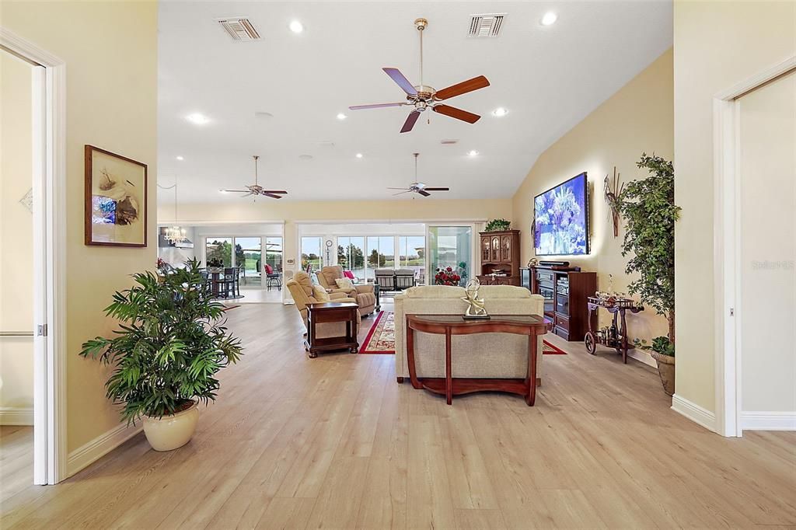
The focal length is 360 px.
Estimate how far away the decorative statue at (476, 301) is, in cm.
321.9
